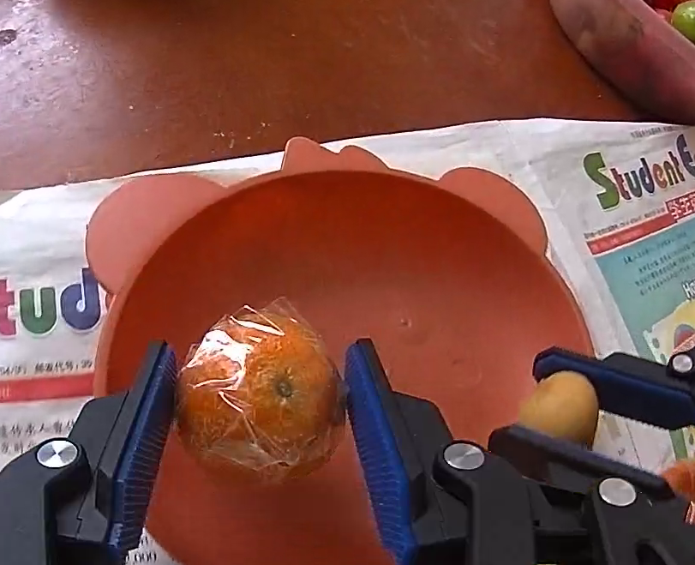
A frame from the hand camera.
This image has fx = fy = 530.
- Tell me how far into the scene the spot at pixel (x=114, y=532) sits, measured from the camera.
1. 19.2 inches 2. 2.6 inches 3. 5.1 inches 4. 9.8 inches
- 2.
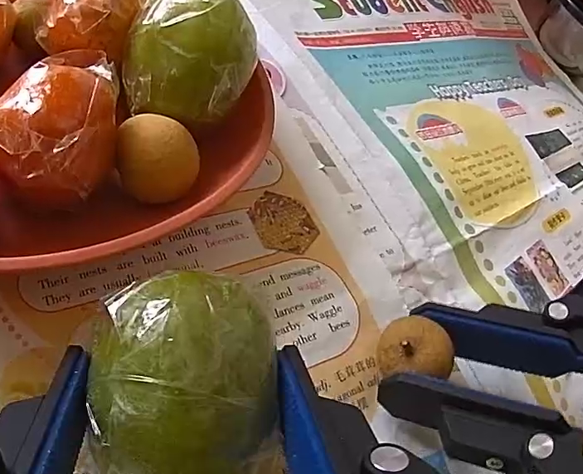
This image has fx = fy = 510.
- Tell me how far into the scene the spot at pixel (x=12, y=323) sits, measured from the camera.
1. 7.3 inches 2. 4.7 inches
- 2.
